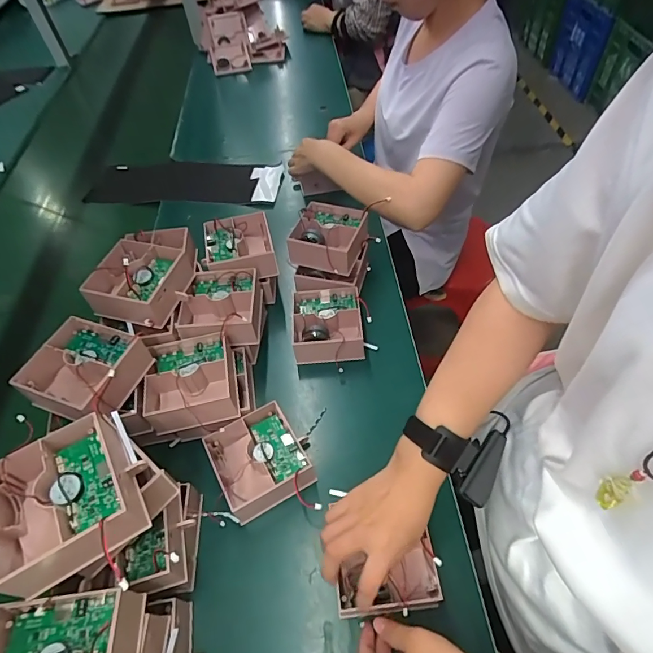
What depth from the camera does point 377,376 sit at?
2.047 feet

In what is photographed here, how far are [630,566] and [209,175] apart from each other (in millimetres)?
964

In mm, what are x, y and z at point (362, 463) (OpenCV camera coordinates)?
(44, 170, 538)

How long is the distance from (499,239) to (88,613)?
44.9 cm

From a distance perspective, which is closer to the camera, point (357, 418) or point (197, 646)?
point (197, 646)

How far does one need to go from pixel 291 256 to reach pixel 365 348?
181mm

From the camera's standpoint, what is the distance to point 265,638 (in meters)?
0.435

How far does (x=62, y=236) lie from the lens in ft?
2.986

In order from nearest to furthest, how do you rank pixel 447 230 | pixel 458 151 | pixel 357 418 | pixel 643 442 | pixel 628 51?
pixel 643 442
pixel 357 418
pixel 458 151
pixel 447 230
pixel 628 51

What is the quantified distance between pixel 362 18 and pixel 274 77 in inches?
11.13

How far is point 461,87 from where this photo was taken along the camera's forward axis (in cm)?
62.9

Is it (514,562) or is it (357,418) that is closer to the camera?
(514,562)

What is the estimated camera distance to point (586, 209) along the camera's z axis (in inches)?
11.24

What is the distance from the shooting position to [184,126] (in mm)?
1043

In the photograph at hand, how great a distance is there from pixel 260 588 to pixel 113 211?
2.540 feet

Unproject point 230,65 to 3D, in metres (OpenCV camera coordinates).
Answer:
(-0.273, -0.740, 1.227)

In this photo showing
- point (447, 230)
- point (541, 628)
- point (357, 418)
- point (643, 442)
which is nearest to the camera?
point (643, 442)

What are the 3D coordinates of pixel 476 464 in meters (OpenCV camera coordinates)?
(0.142, 0.131, 0.410)

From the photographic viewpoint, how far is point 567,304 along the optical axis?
0.333m

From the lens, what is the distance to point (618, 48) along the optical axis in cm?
185.1

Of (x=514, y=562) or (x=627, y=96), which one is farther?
(x=514, y=562)

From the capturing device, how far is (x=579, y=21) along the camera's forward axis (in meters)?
2.059

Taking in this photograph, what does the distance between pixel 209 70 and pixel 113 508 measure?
1.223 meters
